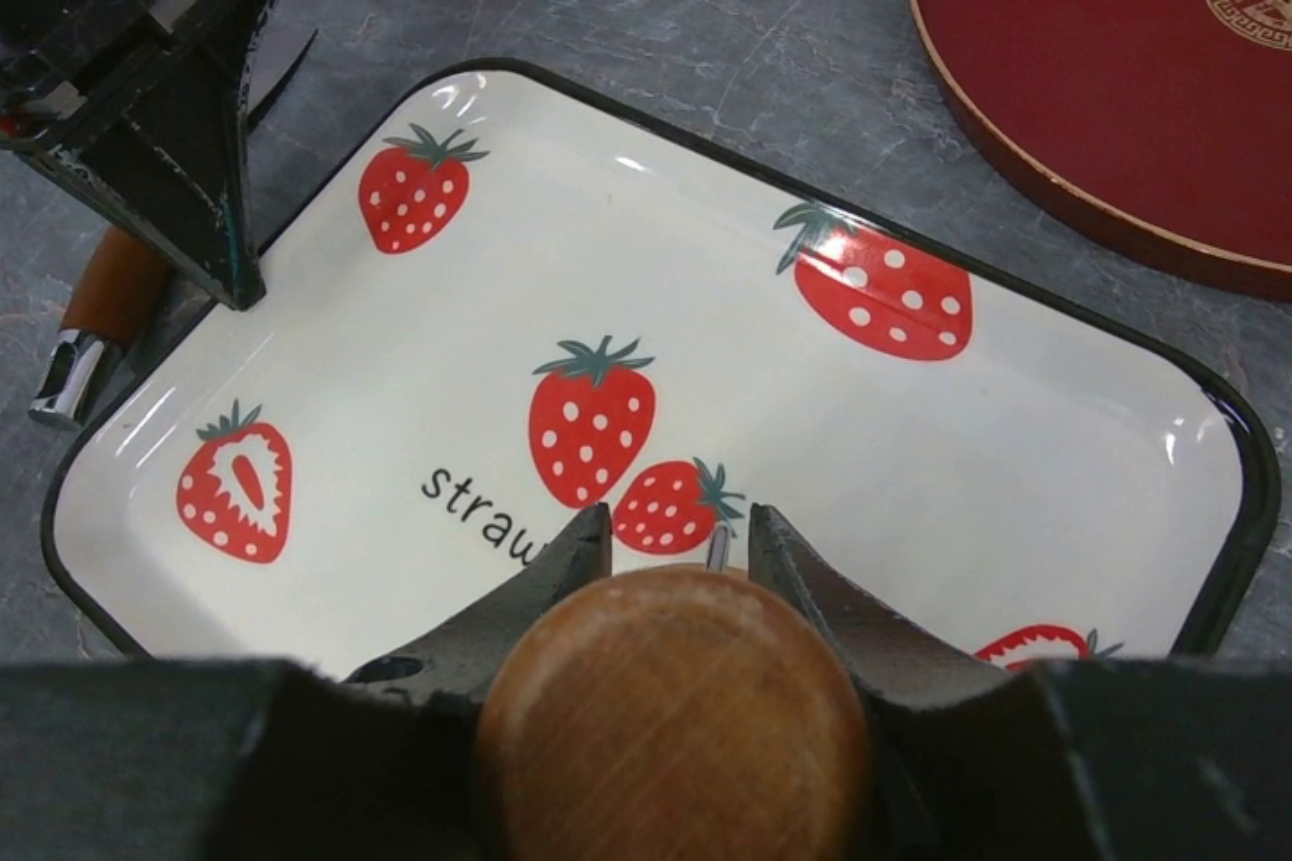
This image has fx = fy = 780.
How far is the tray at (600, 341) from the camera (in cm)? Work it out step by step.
Real size ≈ 37.2 cm
Edges: (150, 372), (1184, 356)
Size in pixels = sqrt((1184 - 150)^2 + (372 - 356)^2) = 1034 px
Distance from the camera = focal length * real size / size in pixels = 780 * 37.2 / 1034 = 28.1 cm
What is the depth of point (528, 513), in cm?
26.5
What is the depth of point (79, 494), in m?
0.284
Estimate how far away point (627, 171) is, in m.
0.315
